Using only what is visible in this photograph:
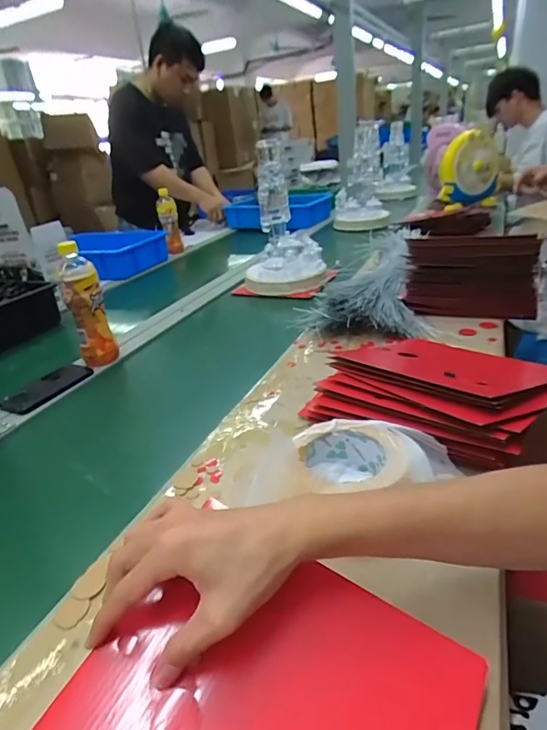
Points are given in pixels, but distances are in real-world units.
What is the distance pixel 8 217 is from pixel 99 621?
3.675 feet

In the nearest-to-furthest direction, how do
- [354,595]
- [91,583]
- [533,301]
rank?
1. [354,595]
2. [91,583]
3. [533,301]

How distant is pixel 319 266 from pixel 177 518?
3.005 feet

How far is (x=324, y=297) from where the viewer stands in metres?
0.861

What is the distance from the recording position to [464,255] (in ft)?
2.551

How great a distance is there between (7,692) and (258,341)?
2.824 feet

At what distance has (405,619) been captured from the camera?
0.299 metres

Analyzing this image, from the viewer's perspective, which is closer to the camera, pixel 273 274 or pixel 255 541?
pixel 255 541

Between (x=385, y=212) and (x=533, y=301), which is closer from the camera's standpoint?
(x=533, y=301)

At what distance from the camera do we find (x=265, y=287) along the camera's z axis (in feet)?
3.543

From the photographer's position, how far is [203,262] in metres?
1.798

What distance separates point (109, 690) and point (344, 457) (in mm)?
286

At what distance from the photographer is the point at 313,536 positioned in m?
0.274

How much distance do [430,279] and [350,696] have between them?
2.297 feet

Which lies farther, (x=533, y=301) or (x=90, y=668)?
(x=533, y=301)

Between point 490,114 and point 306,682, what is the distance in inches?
99.77

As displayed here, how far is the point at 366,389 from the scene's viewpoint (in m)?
0.515

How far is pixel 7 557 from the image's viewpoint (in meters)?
0.549

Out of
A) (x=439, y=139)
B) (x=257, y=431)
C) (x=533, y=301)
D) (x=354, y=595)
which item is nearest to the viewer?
(x=354, y=595)

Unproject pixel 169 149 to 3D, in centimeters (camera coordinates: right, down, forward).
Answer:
(-49.0, -101.9, 207.5)

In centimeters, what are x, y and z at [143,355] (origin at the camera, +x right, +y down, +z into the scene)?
(-25.6, -1.9, 86.7)

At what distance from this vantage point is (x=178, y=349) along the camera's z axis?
3.248 feet

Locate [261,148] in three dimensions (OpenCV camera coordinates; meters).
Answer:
(-0.029, -0.522, 1.056)
